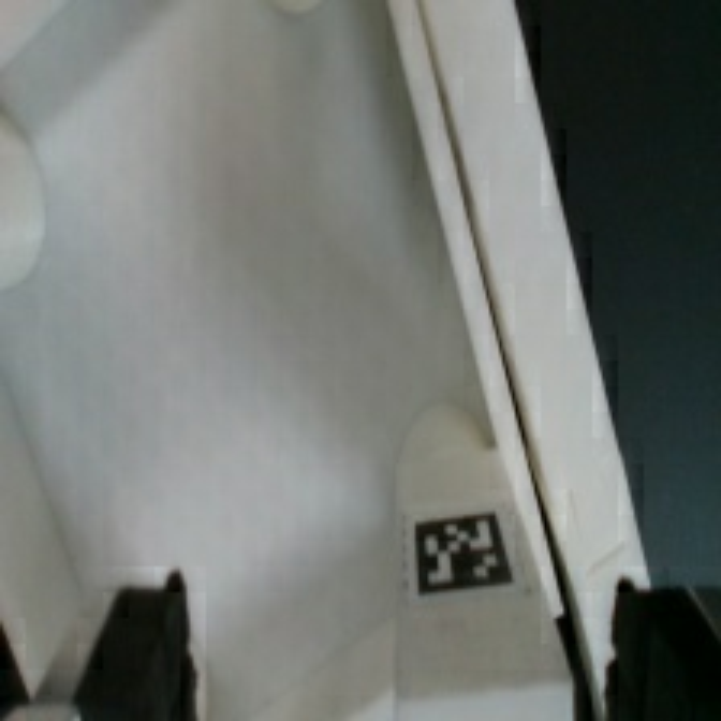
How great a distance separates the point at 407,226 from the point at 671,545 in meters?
0.109

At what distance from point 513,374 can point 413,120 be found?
2.13 inches

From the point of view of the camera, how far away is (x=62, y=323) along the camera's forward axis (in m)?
0.177

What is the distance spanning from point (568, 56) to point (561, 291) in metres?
0.045

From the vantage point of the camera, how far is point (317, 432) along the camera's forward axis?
0.576 ft

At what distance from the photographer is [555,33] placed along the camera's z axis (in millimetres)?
154

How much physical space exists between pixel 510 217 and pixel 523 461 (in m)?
0.040

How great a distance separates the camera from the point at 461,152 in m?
0.136

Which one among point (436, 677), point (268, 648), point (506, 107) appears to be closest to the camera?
point (436, 677)

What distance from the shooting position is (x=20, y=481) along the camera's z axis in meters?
0.181

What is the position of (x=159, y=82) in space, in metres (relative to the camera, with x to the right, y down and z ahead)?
(-0.066, -0.049, 0.164)

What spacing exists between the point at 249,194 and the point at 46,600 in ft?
0.359

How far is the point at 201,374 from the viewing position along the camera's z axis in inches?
6.92

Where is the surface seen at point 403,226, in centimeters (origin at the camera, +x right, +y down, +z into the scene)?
(1.2, -2.3, 16.4)

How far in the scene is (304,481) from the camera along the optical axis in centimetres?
17.8

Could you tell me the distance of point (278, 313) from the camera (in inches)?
6.73

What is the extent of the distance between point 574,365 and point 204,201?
0.387 feet

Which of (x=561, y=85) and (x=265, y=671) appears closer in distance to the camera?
(x=561, y=85)

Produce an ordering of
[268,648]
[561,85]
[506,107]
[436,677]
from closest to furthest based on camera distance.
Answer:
1. [436,677]
2. [506,107]
3. [561,85]
4. [268,648]

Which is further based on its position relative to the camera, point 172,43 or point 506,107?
point 172,43

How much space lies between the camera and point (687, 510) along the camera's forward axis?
0.172 metres

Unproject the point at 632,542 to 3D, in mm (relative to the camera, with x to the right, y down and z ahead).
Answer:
(78, 31, 148)

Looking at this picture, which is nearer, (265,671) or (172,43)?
(172,43)
